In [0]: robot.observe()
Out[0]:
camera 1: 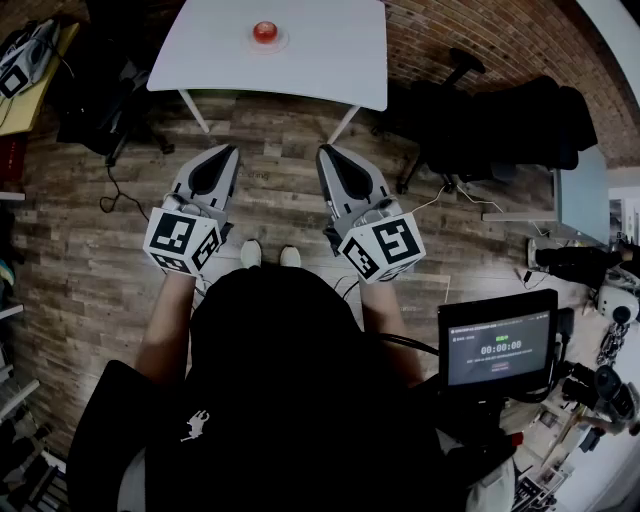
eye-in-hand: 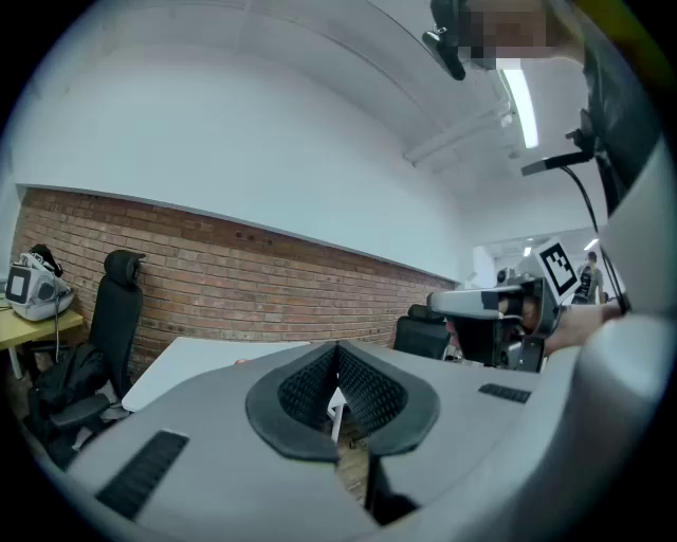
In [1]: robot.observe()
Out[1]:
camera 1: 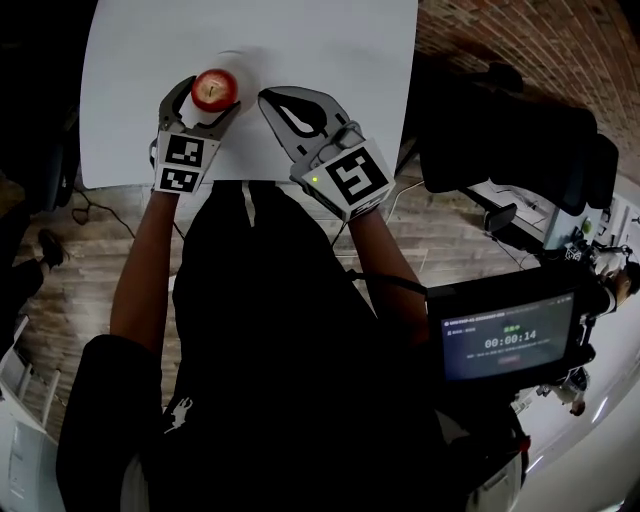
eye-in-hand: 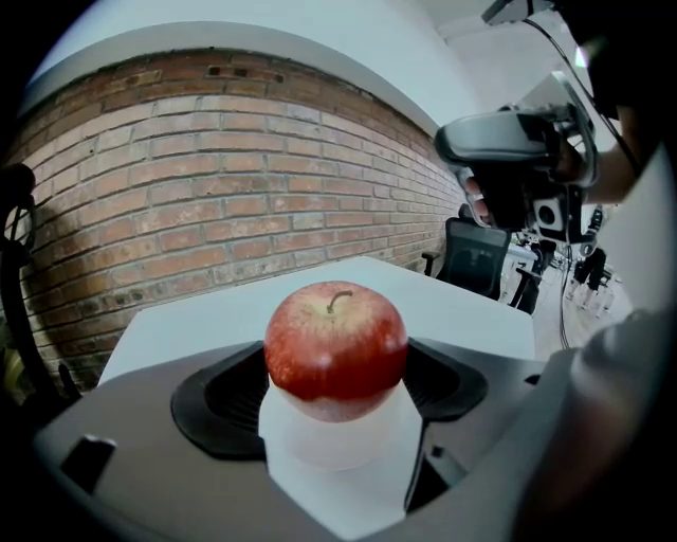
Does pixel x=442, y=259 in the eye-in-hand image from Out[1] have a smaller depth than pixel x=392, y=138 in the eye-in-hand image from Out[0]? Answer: Yes.
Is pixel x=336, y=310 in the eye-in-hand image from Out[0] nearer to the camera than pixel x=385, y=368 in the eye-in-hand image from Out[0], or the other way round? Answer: Pixel x=385, y=368 in the eye-in-hand image from Out[0].
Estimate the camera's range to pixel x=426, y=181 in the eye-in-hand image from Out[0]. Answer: 1.937 m.
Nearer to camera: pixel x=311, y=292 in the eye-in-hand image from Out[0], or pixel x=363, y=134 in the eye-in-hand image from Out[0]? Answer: Pixel x=311, y=292 in the eye-in-hand image from Out[0].
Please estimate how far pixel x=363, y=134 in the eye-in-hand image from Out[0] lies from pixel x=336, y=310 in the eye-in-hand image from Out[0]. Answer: 1.661 m.
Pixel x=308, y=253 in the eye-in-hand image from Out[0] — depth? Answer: 1.078 m.
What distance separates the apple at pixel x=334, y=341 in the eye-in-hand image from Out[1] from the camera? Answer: 0.057 m.
